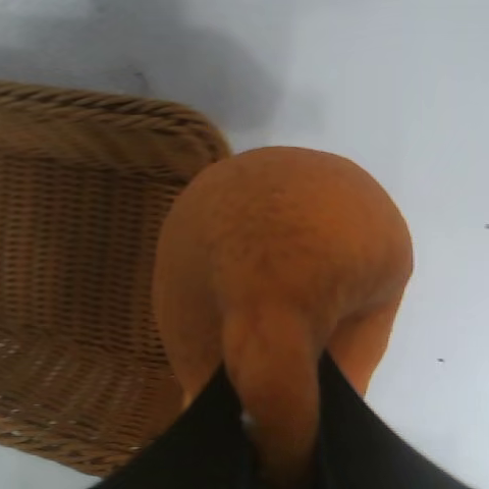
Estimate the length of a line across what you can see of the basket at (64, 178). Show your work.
True span ~ 18.2 cm
Edge pixels: (44, 456), (90, 91)
Span in the image = sqrt((90 - 44)**2 + (456 - 91)**2) = 368 px
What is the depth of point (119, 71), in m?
0.336
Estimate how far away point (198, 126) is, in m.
0.244
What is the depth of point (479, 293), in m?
0.303
